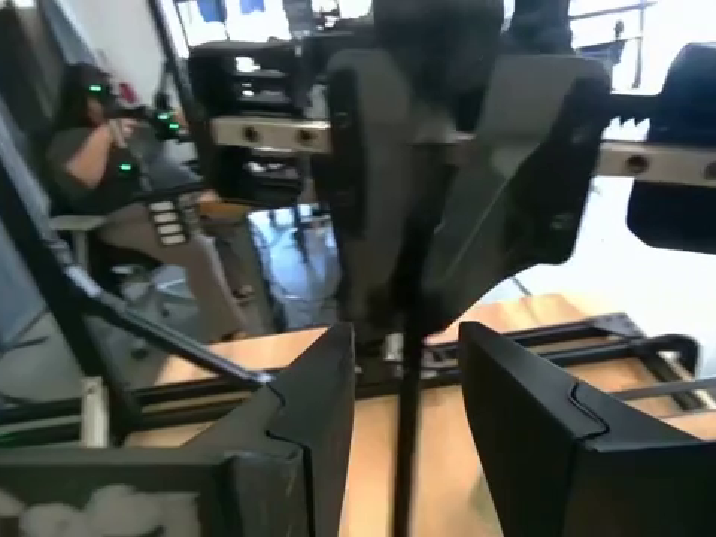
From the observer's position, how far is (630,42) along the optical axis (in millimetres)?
4117

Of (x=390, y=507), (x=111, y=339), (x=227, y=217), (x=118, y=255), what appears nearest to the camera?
(x=390, y=507)

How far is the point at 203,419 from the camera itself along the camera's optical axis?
701mm

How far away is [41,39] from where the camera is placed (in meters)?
3.209

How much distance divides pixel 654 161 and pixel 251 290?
6.684 ft

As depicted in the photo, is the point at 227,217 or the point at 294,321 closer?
the point at 227,217

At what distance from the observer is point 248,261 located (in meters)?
1.903

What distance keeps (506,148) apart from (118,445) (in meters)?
0.738

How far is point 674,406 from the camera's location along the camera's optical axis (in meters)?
0.558

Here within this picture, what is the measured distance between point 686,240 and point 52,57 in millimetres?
4061

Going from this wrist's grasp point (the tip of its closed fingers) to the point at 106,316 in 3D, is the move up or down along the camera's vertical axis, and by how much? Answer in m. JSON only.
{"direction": "down", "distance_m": 0.043}

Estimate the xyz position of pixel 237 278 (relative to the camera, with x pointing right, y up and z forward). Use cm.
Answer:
(-51.6, -4.1, 209.5)

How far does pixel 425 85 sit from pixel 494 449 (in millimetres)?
92

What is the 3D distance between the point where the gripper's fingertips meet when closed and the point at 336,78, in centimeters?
7.8

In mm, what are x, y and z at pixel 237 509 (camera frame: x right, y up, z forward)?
(-8, -17, 33)

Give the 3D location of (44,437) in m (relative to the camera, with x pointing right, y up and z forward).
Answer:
(-0.457, -0.247, 0.709)

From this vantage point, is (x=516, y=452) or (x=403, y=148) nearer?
(x=516, y=452)

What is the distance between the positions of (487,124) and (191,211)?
1801 mm

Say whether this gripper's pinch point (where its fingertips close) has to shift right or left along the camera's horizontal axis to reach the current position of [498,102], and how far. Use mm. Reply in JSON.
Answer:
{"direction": "right", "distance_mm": 22}

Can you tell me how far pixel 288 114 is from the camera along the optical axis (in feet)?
0.547

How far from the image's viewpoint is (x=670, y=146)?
133mm

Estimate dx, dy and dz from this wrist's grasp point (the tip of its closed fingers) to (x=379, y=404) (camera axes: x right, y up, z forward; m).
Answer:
(0.017, -0.171, 0.558)

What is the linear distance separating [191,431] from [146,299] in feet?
6.765

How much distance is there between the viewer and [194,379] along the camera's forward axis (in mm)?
762

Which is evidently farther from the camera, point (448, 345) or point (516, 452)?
point (448, 345)

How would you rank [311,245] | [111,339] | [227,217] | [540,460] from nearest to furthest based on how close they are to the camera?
[540,460], [111,339], [227,217], [311,245]

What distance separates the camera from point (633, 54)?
4.133 m
